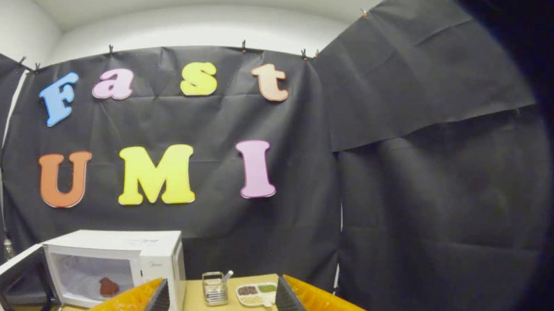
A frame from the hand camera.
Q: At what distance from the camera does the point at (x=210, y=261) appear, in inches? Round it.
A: 33
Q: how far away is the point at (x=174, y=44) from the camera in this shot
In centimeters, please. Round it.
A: 121
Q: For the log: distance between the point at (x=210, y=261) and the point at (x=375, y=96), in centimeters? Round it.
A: 109
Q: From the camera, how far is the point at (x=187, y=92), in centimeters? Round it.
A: 102
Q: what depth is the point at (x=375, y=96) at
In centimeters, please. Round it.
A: 87
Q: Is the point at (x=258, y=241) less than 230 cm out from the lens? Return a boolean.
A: true
